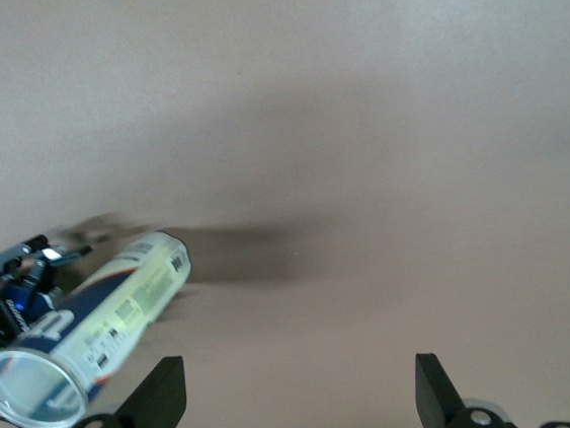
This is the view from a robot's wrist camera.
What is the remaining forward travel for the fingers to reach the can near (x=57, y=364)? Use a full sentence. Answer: In the gripper's forward direction, the gap from the tips to the can near (x=57, y=364) measures 10.1cm.
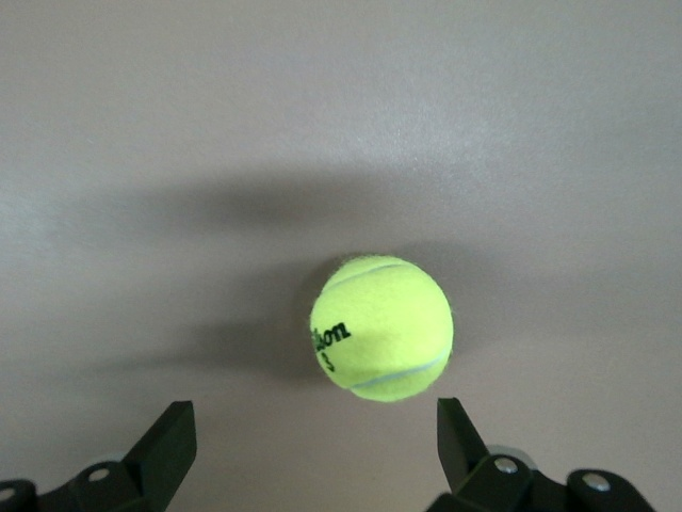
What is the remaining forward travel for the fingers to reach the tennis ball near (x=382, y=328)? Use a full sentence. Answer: In the gripper's forward direction, the gap from the tips to the tennis ball near (x=382, y=328) measures 1.2cm.
